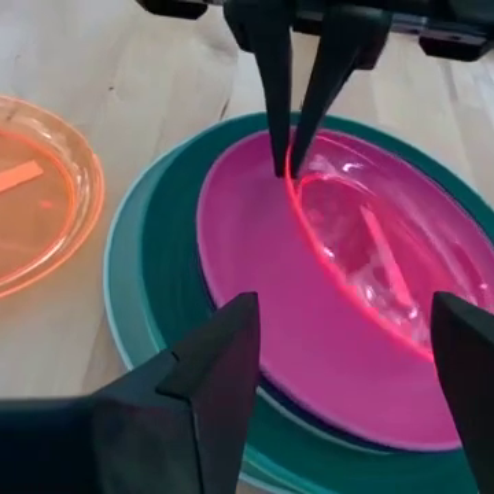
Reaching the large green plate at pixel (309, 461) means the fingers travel 7 millimetres to the left, 83 millimetres down and 38 millimetres forward.
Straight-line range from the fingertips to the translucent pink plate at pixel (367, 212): 155 millimetres.
